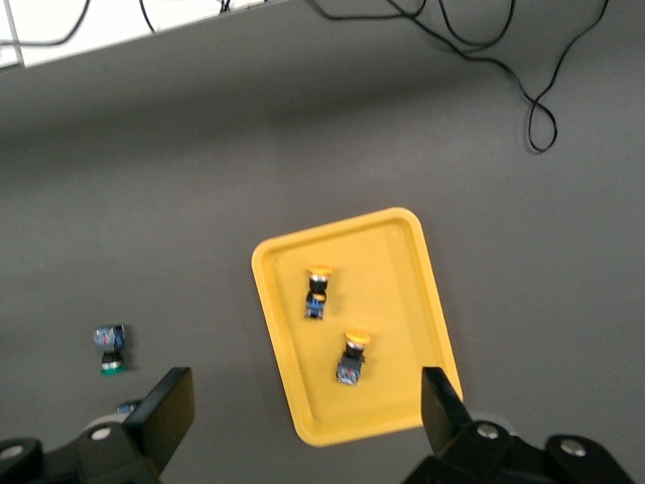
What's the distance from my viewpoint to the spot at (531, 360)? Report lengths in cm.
around 60.8 centimetres

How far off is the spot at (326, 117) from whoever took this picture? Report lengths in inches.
around 24.2 inches

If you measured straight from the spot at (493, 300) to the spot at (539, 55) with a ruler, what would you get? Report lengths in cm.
around 37.9 centimetres

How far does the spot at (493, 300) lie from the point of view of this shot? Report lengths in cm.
around 60.8 centimetres

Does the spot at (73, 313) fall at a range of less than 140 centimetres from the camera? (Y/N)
Y

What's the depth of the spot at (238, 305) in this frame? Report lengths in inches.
around 25.4 inches

